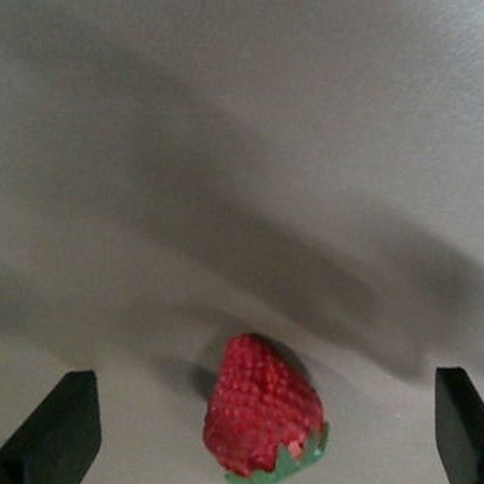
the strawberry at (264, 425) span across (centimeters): 2.9
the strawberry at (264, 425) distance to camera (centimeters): 14.0
